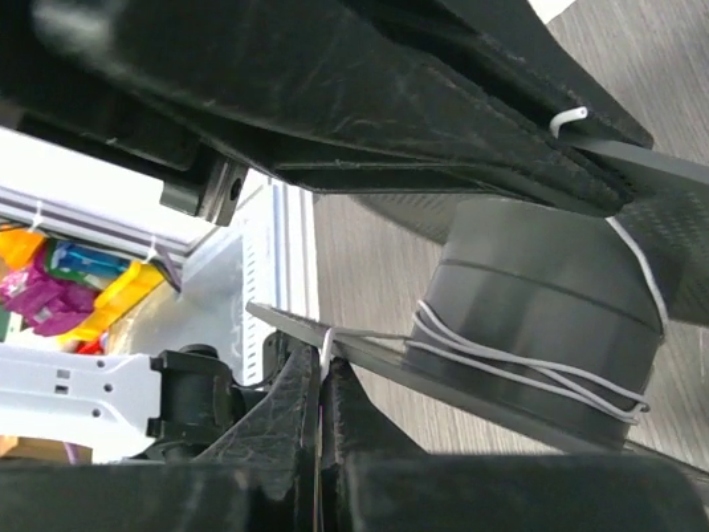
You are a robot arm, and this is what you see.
Operator: Find the distance between point [614, 151] and the camera. Answer in metres. Format: JSON
Robot: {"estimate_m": 0.116}
Operator: Find the distance between point [505, 203] and the camera. Answer in metres. Format: JSON
Robot: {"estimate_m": 0.177}
Operator: Find the distance between point [659, 334] and the camera. Answer in metres. Format: JSON
Robot: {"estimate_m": 0.183}
Operator: Find the distance between point [302, 222] and the camera. Answer in metres. Format: JSON
Robot: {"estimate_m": 0.595}
Operator: Find the distance between point [306, 171] and the camera. Answer in metres. Format: JSON
Robot: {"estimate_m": 0.138}
Operator: Find the distance between point [567, 337] and the camera. Answer in metres. Format: JSON
Robot: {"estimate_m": 0.165}
Operator: Distance from point [628, 70] to point [505, 203]? Answer in metres. Format: JSON
Robot: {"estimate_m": 0.237}
